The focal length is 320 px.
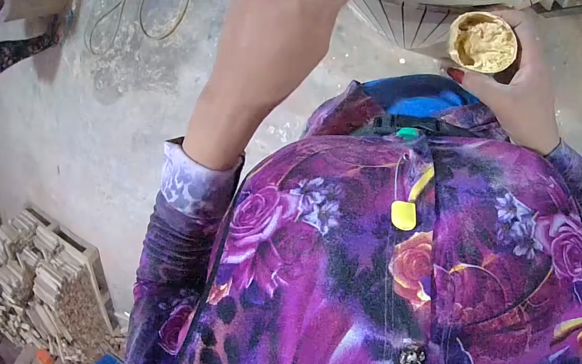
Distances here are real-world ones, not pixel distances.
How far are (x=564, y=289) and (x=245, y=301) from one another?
0.171m

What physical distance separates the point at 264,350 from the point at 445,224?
4.36 inches

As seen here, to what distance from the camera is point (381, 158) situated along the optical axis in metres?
0.184

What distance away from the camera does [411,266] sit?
0.460 feet

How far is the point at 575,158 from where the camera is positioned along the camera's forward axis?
7.86 inches

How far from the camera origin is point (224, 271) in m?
0.175

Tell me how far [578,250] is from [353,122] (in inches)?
8.05

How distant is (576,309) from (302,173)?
17.8 cm

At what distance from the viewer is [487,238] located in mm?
137

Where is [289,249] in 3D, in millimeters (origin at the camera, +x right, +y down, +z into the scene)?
(-1, 34, 161)

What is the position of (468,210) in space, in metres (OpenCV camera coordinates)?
(0.090, 0.013, 0.147)

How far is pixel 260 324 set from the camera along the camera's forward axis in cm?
14.7

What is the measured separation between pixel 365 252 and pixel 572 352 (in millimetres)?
132

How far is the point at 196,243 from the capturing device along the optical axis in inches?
10.14

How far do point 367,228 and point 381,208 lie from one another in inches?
0.52

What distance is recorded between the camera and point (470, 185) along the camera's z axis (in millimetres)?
152

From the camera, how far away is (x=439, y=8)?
0.756 ft

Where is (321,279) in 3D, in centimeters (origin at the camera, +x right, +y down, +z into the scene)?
(1.4, 4.6, 14.7)
